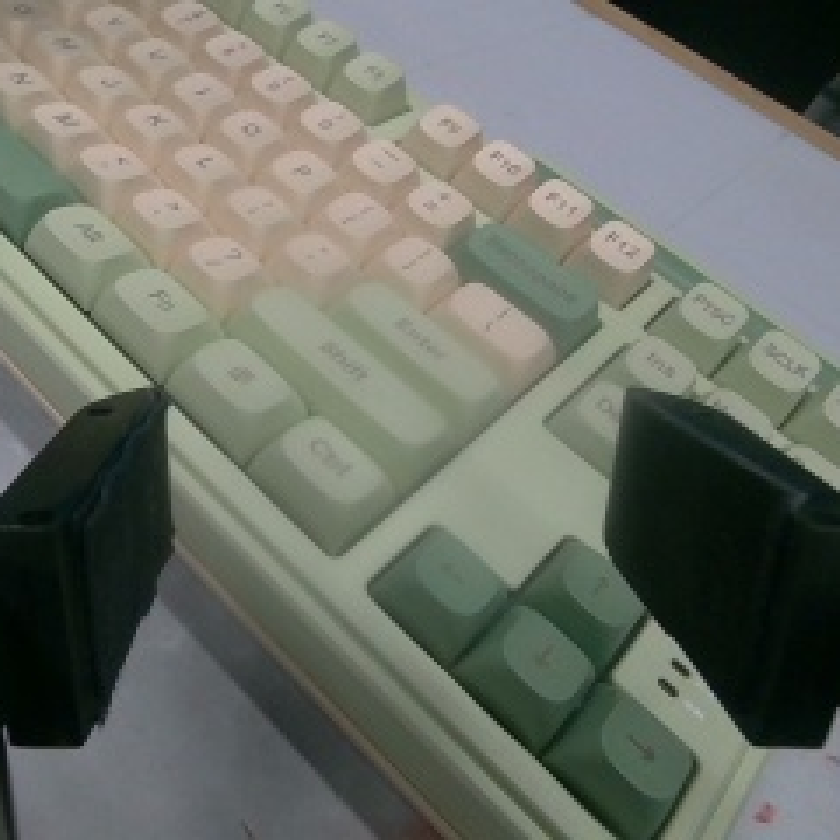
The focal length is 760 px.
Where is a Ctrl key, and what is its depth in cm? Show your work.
Position in the image: (313, 470)
Edges: (280, 438), (369, 527)
Apparent size = √((369 − 280)² + (527 − 438)²) = 126 px
Physical size ≈ 2.2 cm
Depth = focal length × physical size / apparent size = 760 × 2.2 / 126 = 13.3 cm
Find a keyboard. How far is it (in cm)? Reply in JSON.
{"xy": [176, 183], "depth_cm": 17.7}
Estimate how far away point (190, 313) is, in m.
0.149
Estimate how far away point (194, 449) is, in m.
0.138
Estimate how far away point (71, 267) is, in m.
0.153
